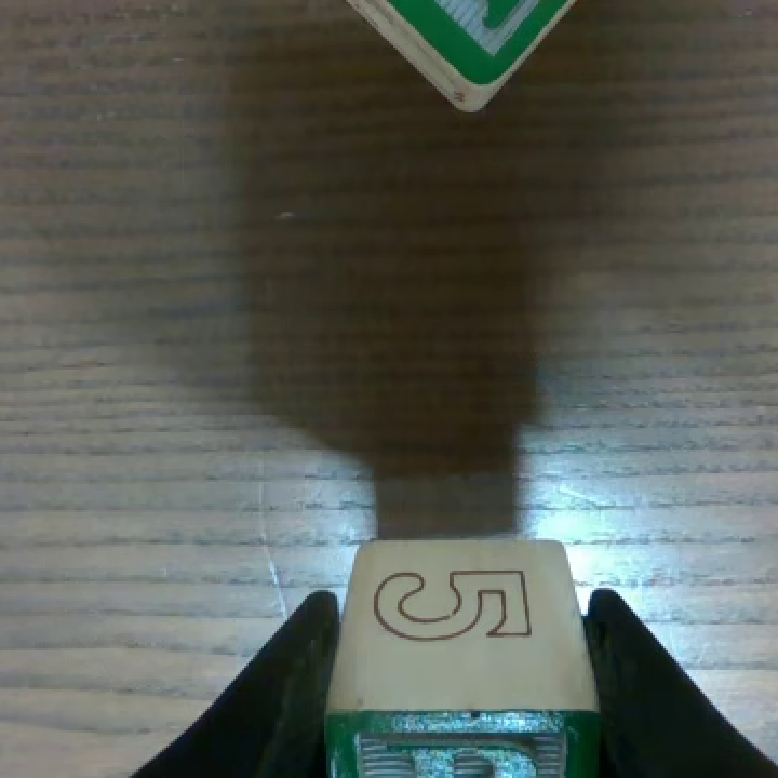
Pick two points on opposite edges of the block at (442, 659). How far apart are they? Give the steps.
Actual size: about 2.8 cm
Edge pixels: (336, 659), (588, 659)
Apparent size = 588 - 336 = 252 px
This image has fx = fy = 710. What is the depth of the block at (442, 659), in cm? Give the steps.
Distance from the camera = focal length * actual size / apparent size = 710 * 2.8 / 252 = 7.9 cm
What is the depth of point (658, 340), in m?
0.117
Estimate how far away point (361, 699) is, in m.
0.074
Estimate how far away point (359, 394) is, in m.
0.119
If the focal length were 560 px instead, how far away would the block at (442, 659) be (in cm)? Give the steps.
Distance from the camera = focal length * actual size / apparent size = 560 * 2.8 / 252 = 6.2 cm
